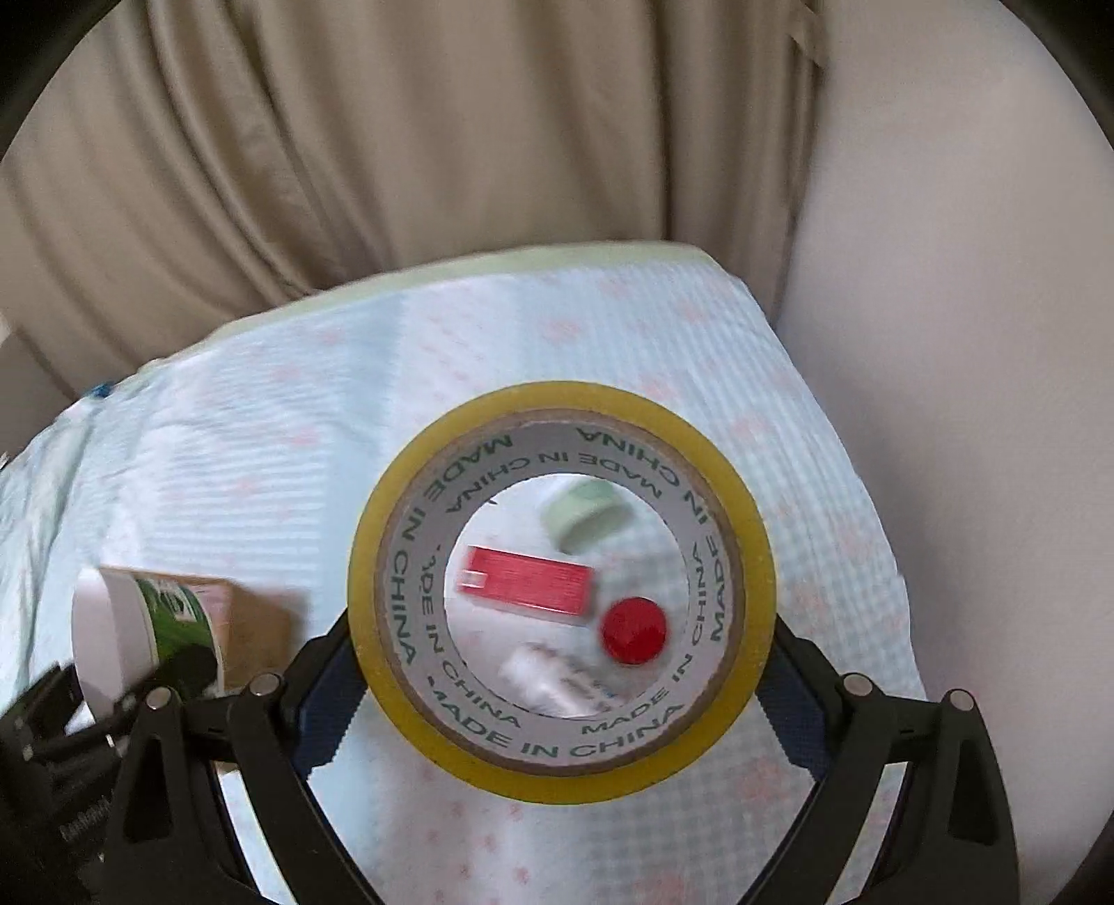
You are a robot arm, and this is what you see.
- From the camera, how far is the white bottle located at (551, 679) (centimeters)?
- approximately 26.7 centimeters
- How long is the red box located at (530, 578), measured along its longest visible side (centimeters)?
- approximately 10.3 centimeters
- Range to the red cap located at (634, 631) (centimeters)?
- approximately 28.9 centimeters
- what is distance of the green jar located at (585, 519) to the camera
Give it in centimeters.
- approximately 34.1 centimeters
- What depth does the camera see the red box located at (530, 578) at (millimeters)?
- approximately 320 millimeters
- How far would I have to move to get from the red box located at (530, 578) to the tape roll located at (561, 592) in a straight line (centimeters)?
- approximately 2.6 centimeters
